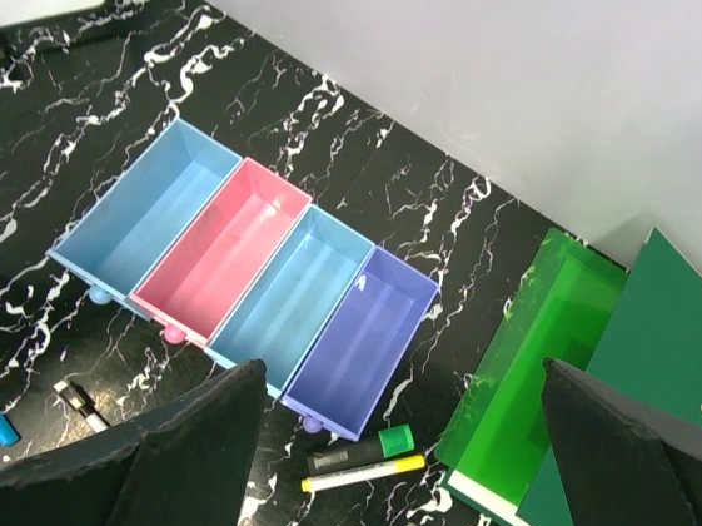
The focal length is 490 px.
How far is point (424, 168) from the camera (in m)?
0.589
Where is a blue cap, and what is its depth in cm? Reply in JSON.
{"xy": [9, 437], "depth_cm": 42.0}
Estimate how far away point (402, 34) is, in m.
0.480
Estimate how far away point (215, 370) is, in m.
0.480
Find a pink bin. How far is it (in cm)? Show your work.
Pixel: (193, 288)
Edge pixels: (165, 325), (276, 175)
Apparent size = sqrt((276 - 165)^2 + (325 - 175)^2) = 187 px
Real size: about 17.5 cm
Depth = focal length * real size / apparent size = 490 * 17.5 / 187 = 45.9 cm
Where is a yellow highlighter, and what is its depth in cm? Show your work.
Pixel: (329, 481)
Edge pixels: (301, 486), (425, 460)
Apparent size = sqrt((425 - 301)^2 + (486 - 460)^2) = 127 px
Real size: about 12.4 cm
Depth = focal length * real size / apparent size = 490 * 12.4 / 127 = 47.8 cm
